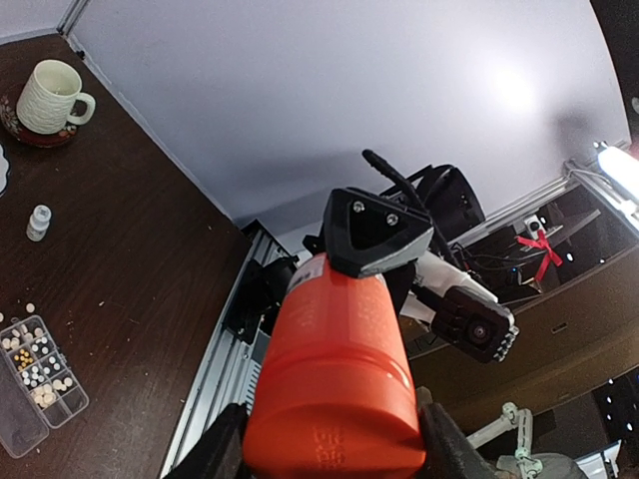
Prompt: To get to the orange bottle at <333, 414>, must the small white bottle at <41, 217> move right or left in the picture?
Response: Right

Prompt: With respect to the camera, is the small white bottle at <41, 217> moved farther or closer when it's brought to the orange bottle at <333, 414>?
Response: Closer

Prompt: If the robot picked up the orange bottle at <333, 414>, which way would it have to carry it in the image to reach the small white bottle at <41, 217>, down or up?
Response: Up

